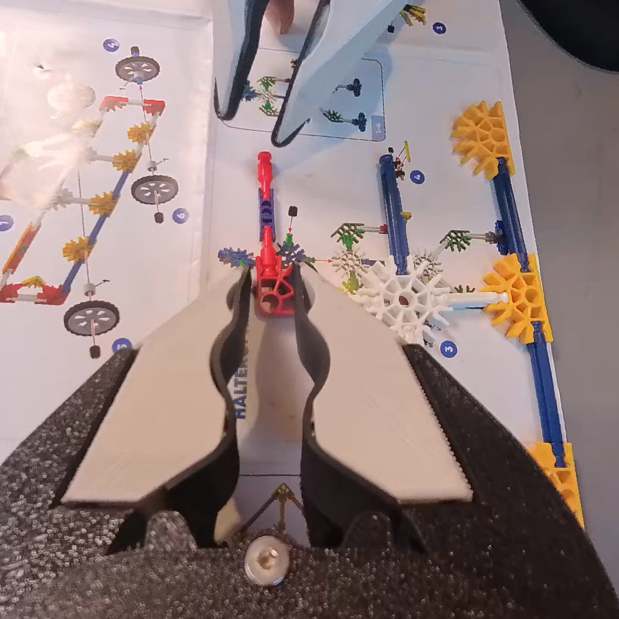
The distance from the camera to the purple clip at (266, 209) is 15.9 cm.
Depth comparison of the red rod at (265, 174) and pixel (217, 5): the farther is the red rod at (265, 174).
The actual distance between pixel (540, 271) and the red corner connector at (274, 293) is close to 11.7 cm.
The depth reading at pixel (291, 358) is 14.9 cm.
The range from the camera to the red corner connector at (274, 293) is 14.8 cm.
